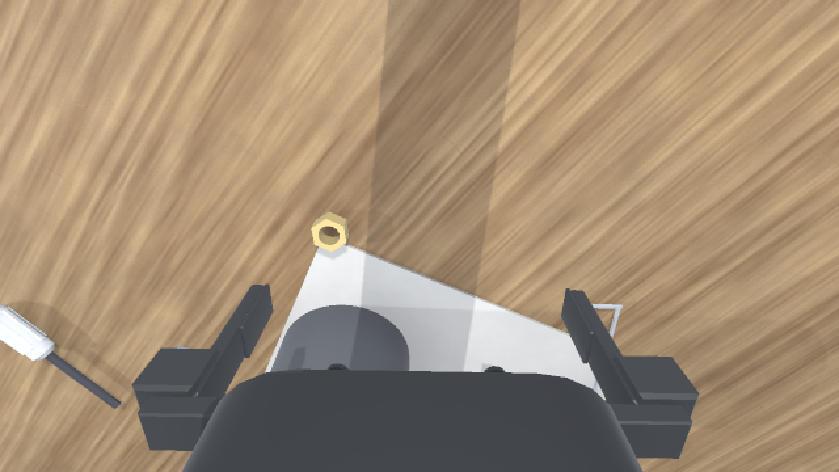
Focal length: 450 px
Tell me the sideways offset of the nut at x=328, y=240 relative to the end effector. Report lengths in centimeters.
5.5 centimeters to the left.

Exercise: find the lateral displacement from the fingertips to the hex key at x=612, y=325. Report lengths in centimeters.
13.2 centimeters to the right.

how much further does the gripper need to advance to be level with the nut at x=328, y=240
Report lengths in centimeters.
11.4 centimeters.

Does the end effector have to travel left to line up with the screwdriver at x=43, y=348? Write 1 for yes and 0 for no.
1

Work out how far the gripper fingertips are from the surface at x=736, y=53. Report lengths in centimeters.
21.4 centimeters.

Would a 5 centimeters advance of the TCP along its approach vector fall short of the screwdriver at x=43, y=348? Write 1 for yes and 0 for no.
1

